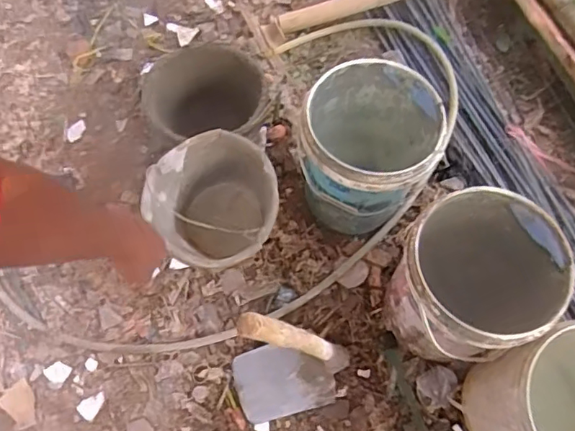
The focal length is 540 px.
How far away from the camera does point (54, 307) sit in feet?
4.388

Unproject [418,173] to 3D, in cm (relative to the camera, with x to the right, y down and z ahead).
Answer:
(27.1, -8.7, 112.5)

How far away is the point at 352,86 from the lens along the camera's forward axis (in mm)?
1293

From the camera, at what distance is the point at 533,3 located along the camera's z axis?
151.6 centimetres

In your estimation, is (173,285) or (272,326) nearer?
(272,326)

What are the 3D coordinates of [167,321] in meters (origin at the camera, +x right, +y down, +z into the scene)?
(-0.294, 0.259, 1.330)

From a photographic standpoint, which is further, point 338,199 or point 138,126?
point 138,126

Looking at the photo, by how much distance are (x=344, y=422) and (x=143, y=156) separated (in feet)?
2.859

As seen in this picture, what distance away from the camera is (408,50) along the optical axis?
1.625 meters

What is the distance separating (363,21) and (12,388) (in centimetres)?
139.7

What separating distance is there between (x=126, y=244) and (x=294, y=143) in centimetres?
97.7

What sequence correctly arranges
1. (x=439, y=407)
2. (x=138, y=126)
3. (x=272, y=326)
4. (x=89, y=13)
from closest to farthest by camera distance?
(x=272, y=326) < (x=439, y=407) < (x=138, y=126) < (x=89, y=13)

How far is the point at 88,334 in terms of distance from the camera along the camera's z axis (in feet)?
4.274

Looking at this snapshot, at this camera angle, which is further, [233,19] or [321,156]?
[233,19]

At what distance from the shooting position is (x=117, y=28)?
5.517 feet

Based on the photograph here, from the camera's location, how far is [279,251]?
4.557 ft

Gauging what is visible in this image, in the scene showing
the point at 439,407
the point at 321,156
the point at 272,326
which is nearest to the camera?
the point at 272,326

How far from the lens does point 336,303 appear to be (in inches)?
52.84

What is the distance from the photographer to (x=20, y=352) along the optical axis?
1294 millimetres

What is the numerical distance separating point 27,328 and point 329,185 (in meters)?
0.809

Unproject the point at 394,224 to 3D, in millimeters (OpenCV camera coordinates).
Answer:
(281, 24, 1426)

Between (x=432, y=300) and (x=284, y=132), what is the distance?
0.731m

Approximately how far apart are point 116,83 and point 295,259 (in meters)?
0.743
